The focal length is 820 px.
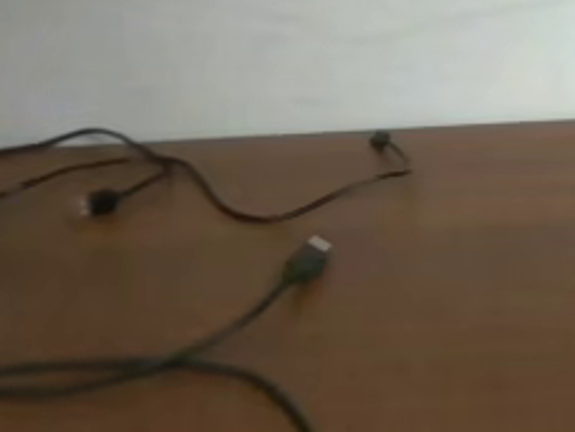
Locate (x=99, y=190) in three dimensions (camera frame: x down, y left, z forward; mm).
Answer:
(-16, 119, 570)

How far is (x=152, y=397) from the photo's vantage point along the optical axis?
0.386 m

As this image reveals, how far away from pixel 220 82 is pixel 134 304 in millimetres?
227

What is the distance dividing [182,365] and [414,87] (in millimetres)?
302

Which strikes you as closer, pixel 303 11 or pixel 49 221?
pixel 49 221

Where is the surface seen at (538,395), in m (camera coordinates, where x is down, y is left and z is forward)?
(0.080, -0.112, 0.351)

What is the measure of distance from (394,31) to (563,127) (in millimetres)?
146

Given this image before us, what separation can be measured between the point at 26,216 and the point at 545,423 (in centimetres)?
37.0

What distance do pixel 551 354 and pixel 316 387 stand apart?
11.1 cm

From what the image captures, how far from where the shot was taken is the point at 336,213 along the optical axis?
0.522 meters

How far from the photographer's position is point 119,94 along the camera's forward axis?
0.641m

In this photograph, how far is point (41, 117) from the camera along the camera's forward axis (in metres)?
0.656

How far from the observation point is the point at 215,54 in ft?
2.025

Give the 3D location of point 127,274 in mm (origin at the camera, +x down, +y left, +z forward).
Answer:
(33, 87, 487)

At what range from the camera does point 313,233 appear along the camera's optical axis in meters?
0.503

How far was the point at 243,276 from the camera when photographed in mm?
469

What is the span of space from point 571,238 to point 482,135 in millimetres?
159

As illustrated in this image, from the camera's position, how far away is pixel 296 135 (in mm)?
635

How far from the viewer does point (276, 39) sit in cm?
60.7
